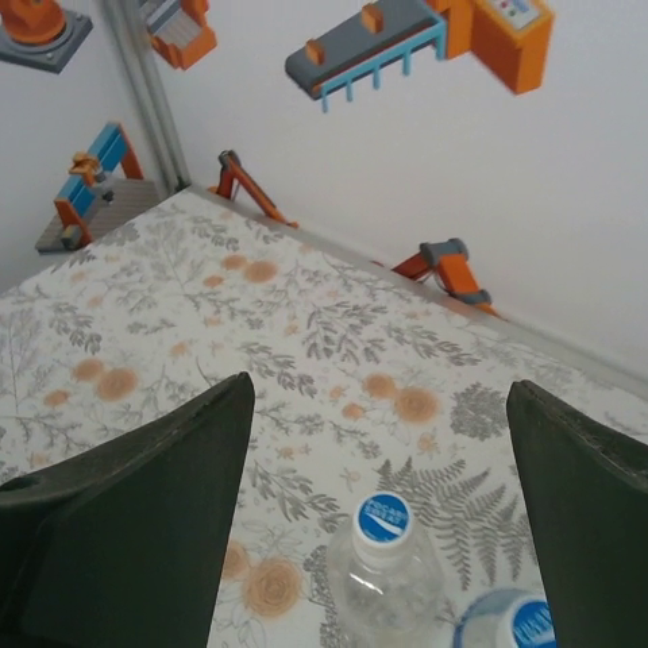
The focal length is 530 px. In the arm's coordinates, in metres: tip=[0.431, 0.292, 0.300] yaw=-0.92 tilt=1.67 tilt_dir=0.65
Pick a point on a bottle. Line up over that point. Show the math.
Bottle: pixel (385, 574)
Going straight down, the gripper lands at: (389, 613)
Error right in the image ≈ -0.001 m
Error up in the image ≈ 0.010 m
Image right, in the arm's axes = (cos(yaw), sin(yaw)) = (cos(-0.92), sin(-0.92)) = (0.606, -0.796)
Image up, in the arm's axes = (-sin(yaw), cos(yaw)) = (0.796, 0.606)
Move = error right · image right + error up · image up = -0.001 · (0.606, -0.796) + 0.010 · (0.796, 0.606) = (0.007, 0.007) m
New position = tip + move = (0.431, 0.292) + (0.007, 0.007) = (0.438, 0.299) m
Length of the move = √(0.007² + 0.007²) = 0.010 m
Already lined up (within 0.02 m)? 0.010 < 0.02, so yes
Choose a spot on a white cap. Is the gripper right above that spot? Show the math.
White cap: pixel (381, 516)
Going straight down, the gripper lands at: (389, 613)
Error right in the image ≈ -0.003 m
Error up in the image ≈ 0.026 m
Image right, in the arm's axes = (cos(yaw), sin(yaw)) = (cos(-0.92), sin(-0.92)) = (0.606, -0.796)
Image up, in the arm's axes = (-sin(yaw), cos(yaw)) = (0.796, 0.606)
Move = error right · image right + error up · image up = -0.003 · (0.606, -0.796) + 0.026 · (0.796, 0.606) = (0.019, 0.018) m
New position = tip + move = (0.431, 0.292) + (0.019, 0.018) = (0.450, 0.310) m
Length of the move = √(0.019² + 0.018²) = 0.026 m
Lined up (within 0.02 m)? 0.026 ≥ 0.02, so no
